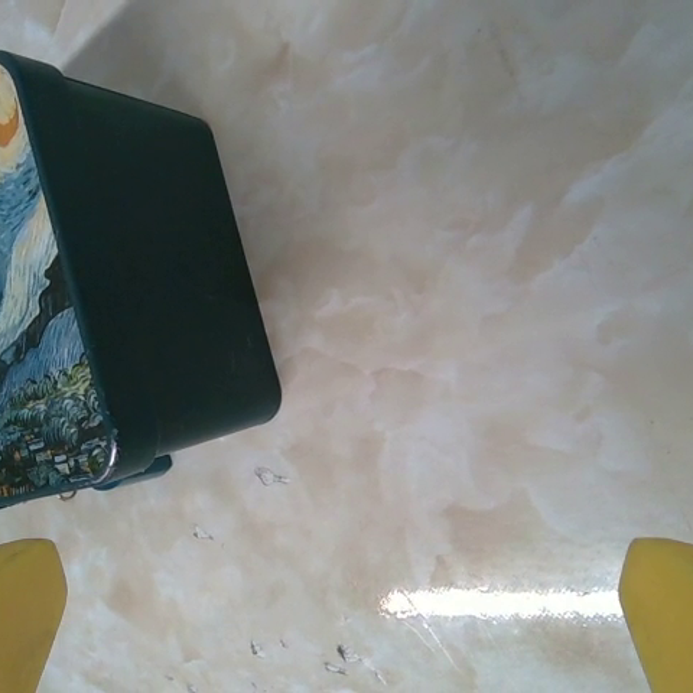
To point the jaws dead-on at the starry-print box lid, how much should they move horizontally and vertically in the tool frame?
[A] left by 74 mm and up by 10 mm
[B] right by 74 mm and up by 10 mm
A
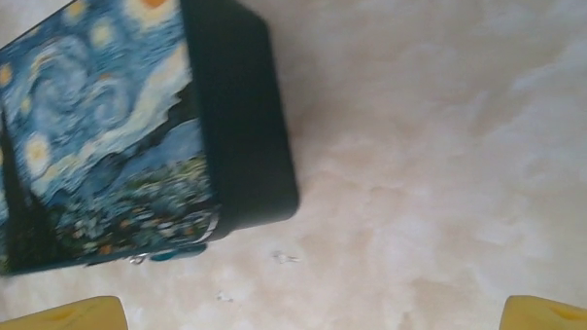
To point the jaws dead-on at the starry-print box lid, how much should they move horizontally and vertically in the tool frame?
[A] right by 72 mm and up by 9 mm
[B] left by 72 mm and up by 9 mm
B
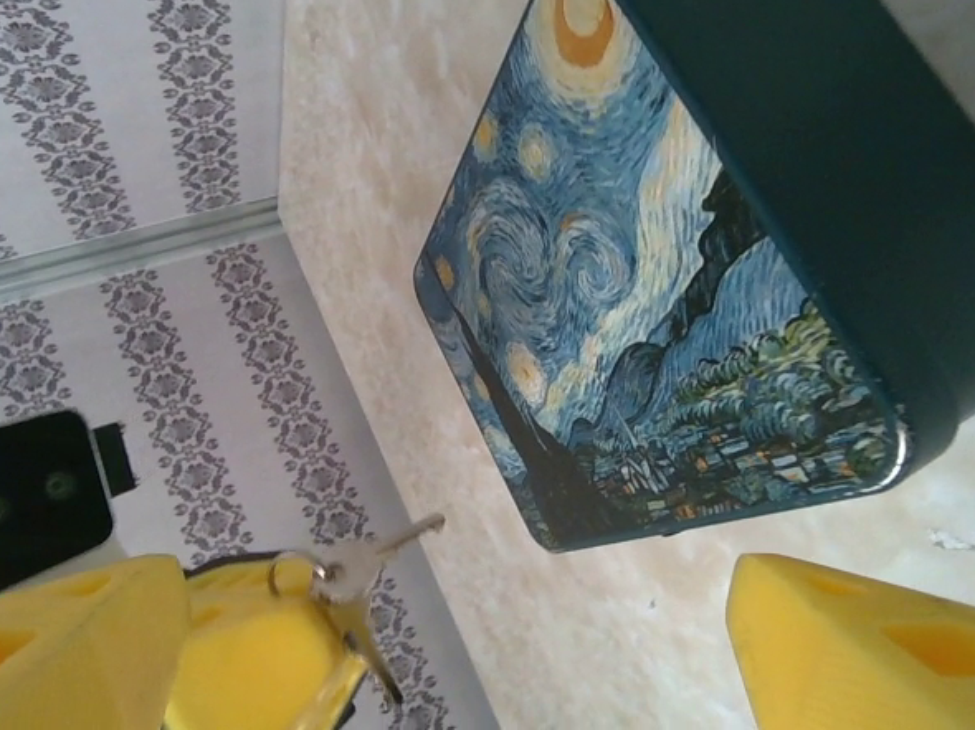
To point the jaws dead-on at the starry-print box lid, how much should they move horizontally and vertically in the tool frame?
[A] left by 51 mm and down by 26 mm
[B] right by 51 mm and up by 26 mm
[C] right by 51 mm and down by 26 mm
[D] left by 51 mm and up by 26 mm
B
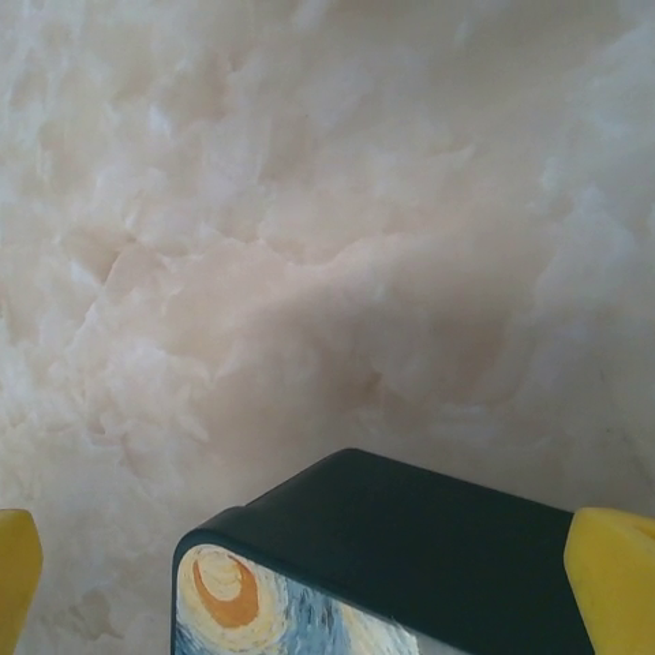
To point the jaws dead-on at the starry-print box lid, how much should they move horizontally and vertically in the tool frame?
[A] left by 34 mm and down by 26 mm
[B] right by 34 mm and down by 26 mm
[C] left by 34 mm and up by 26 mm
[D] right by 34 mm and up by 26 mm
B
